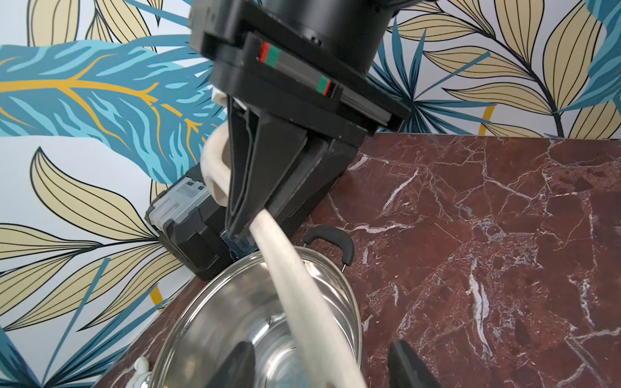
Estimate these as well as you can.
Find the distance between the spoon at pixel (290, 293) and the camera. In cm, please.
The spoon at pixel (290, 293) sits about 9.2 cm away.
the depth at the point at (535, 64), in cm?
Looks like 49.2 cm.
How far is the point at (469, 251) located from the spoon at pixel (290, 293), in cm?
Close to 40.1 cm.
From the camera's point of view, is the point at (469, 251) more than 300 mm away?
Yes
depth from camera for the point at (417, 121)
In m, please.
Roughly 0.727 m.
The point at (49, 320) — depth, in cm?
Approximately 46.9 cm.
